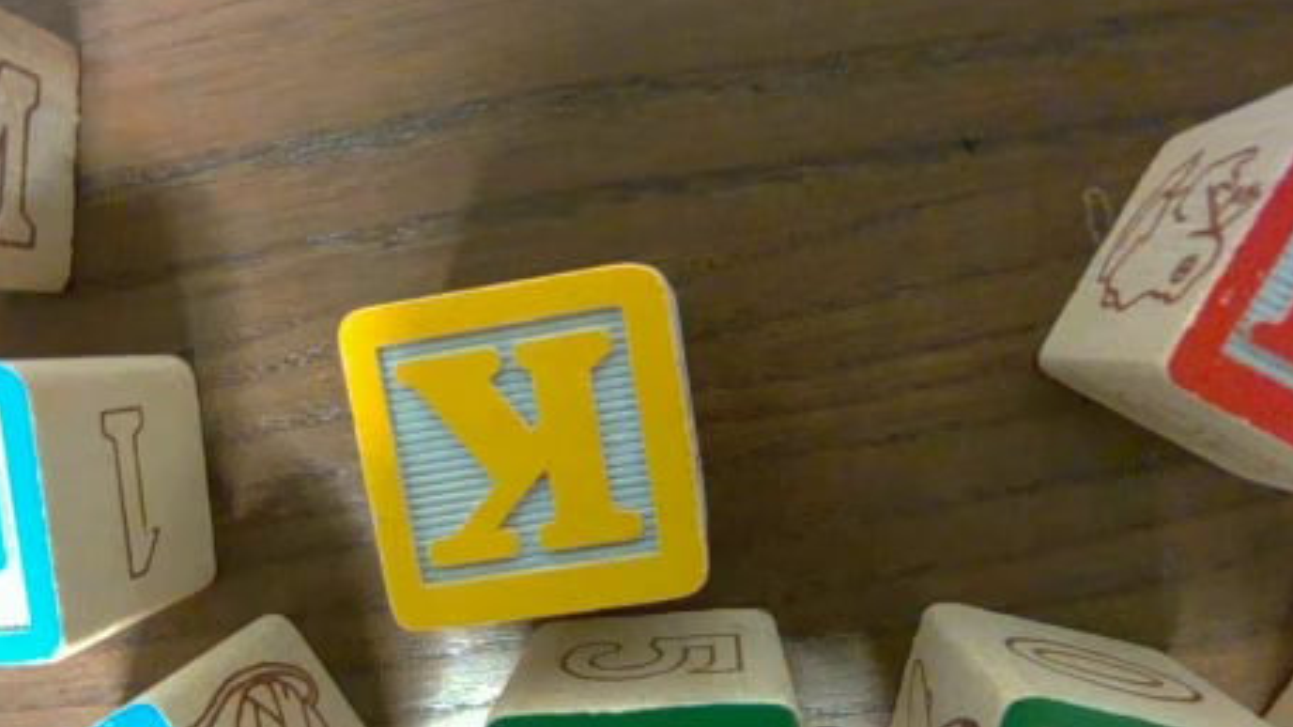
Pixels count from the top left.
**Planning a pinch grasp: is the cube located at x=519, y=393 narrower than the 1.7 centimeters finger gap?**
no

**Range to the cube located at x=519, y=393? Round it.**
8 centimeters from the camera.

